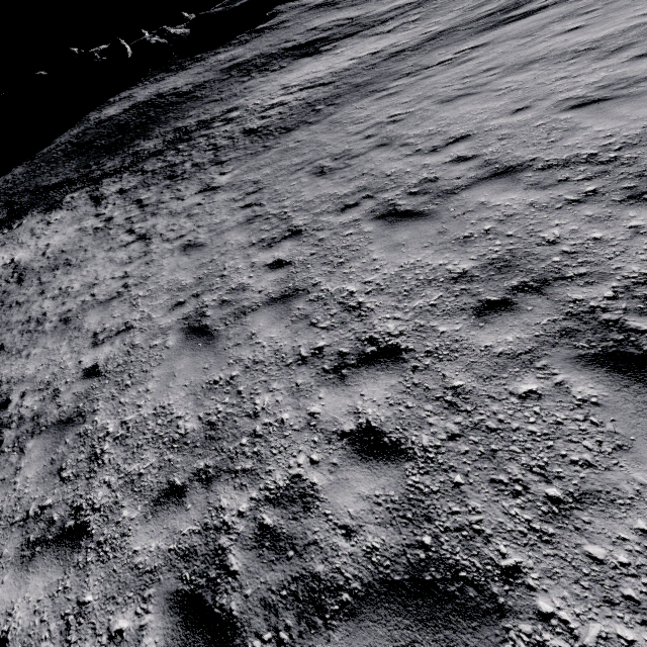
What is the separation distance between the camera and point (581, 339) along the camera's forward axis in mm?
2961

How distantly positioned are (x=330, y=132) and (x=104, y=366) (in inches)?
403

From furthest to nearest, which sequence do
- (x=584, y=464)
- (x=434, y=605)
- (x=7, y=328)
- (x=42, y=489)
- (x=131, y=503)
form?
(x=7, y=328) > (x=42, y=489) > (x=131, y=503) > (x=584, y=464) > (x=434, y=605)

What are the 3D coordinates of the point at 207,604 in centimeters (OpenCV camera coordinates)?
(-96, 232, 268)

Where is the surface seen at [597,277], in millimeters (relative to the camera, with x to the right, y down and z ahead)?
(2824, -473, 3328)

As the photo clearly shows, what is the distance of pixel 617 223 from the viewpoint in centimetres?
371

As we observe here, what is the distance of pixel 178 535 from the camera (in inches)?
126

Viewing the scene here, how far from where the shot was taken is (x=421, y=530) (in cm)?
245

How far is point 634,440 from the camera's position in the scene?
2.31m

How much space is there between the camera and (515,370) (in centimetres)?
301

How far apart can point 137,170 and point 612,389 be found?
82.5 ft

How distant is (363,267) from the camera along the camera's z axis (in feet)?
16.7

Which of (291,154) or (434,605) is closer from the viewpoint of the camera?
(434,605)

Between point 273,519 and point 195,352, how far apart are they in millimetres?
3133

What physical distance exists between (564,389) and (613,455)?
57 centimetres

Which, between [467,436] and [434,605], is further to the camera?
[467,436]

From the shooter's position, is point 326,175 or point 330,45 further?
point 330,45

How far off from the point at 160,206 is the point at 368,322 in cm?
1311

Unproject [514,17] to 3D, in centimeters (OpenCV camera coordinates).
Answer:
(781, -1253, 1325)

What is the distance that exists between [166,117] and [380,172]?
1163 inches

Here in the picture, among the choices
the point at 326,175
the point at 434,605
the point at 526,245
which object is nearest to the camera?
the point at 434,605

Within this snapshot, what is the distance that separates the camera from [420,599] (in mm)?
2186

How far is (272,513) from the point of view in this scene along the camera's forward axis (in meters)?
2.99
